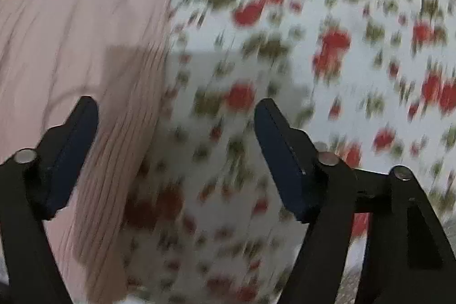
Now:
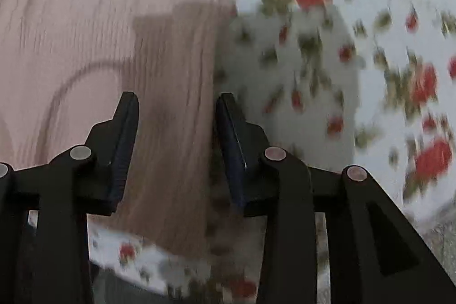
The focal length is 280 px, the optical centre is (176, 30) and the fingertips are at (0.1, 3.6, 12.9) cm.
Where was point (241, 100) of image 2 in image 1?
[179, 188]
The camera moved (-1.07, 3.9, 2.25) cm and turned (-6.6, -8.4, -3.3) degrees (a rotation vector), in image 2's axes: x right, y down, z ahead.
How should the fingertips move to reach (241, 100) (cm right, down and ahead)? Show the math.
Same point in image 1: (179, 188)
Lens distortion: too large to triangulate
Depth ≈ 11.5 cm
Right of the camera ≈ 2.8 cm
Down from the camera ≈ 3.0 cm
From the fingertips = (right, down, depth) − fingertips = (2.8, 3.0, 11.5) − (0.1, 3.6, 12.9) = (2.7, -0.6, -1.4) cm
Would the fingertips close on that exact spot? maybe
